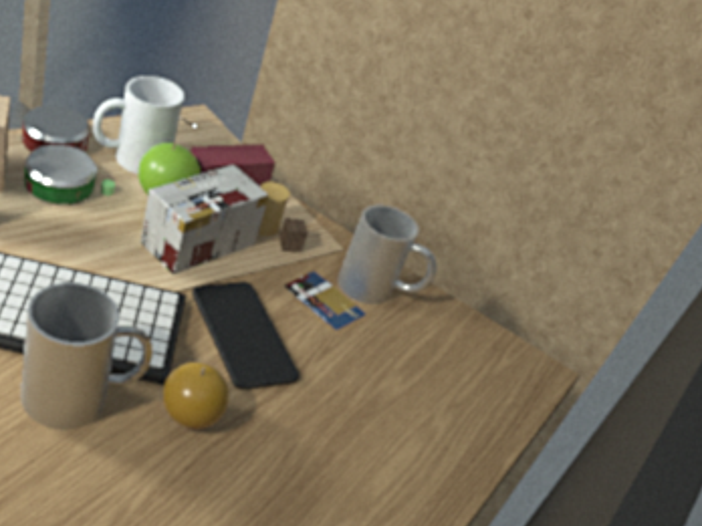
[INFO] depth reading for the mug located at (142, 119) (m): 1.060
[INFO] depth reading for the card located at (325, 301) (m): 1.024
[INFO] depth reading for the surface at (416, 492) (m): 0.847
[INFO] depth reading for the keyboard located at (1, 293) (m): 0.854
[INFO] depth reading for the surface at (253, 192) (m): 1.011
